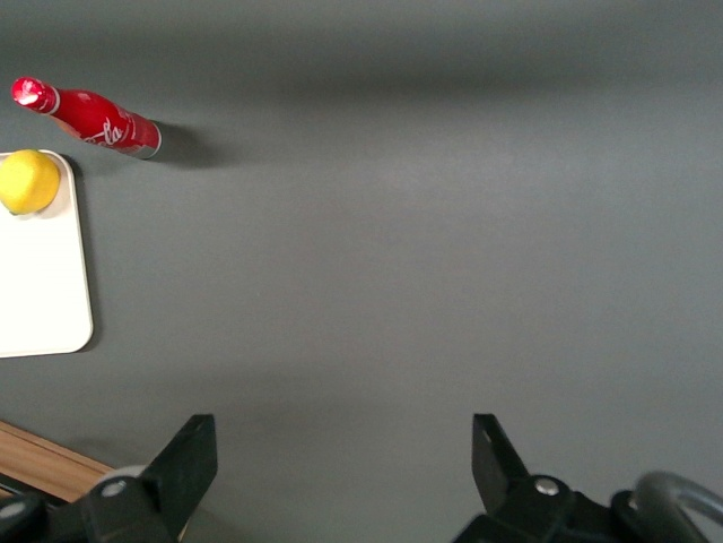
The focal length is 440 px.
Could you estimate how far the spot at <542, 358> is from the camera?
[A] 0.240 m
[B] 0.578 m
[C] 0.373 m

B

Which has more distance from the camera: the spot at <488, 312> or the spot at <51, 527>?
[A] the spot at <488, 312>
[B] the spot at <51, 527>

A

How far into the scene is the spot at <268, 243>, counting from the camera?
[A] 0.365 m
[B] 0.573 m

B

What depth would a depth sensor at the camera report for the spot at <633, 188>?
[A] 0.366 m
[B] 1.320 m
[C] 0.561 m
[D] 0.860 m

C

